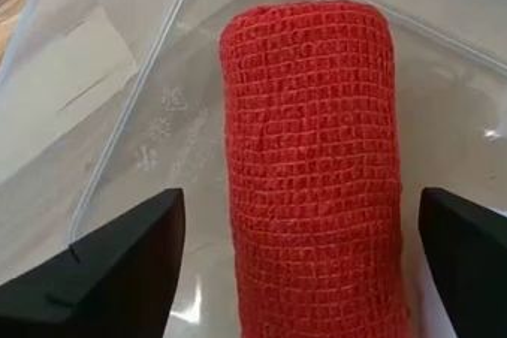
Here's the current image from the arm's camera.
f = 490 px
Question: Report fingertip-to-red bandage roll located at (313,171) range. In metres, please.
Answer: 0.019 meters

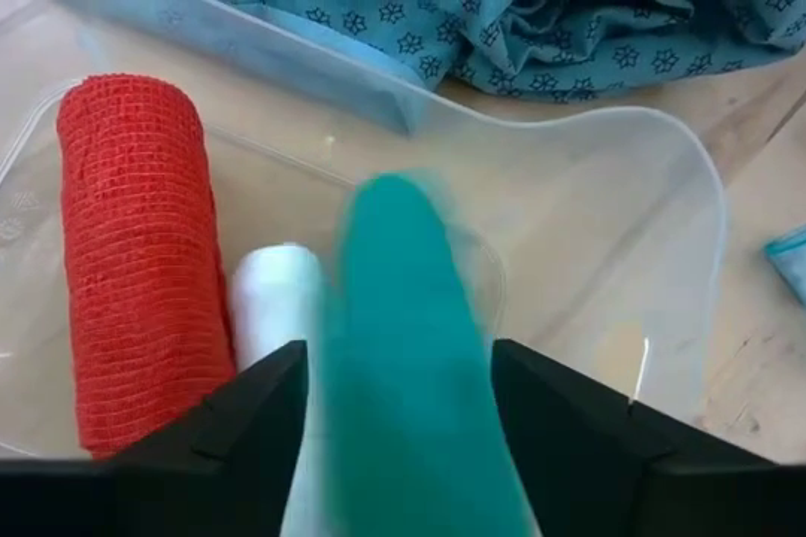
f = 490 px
Question: Report fingertip-to-gauze roll located at (141,255) range. In metres, please.
Answer: 0.066 meters

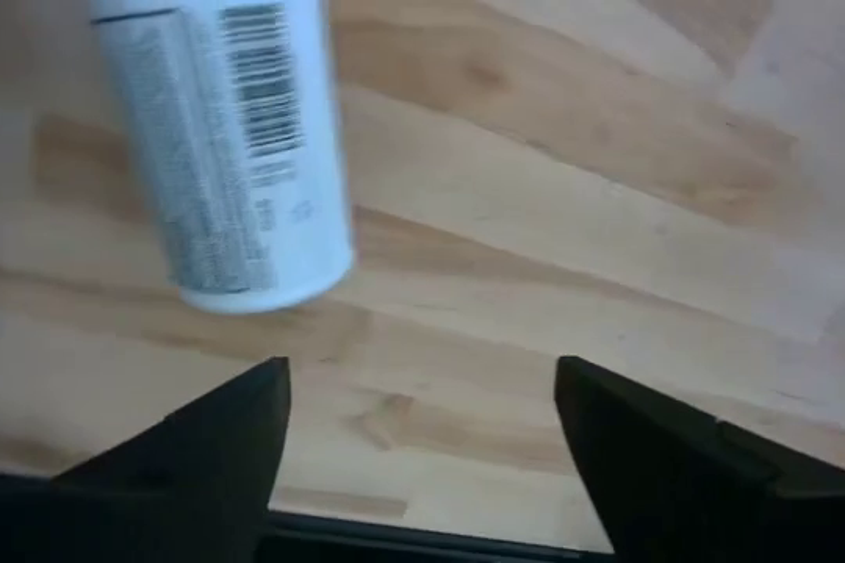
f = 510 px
Question: Report fingertip-to-bottle located at (222,149) range. In metres, please.
Answer: 0.073 meters

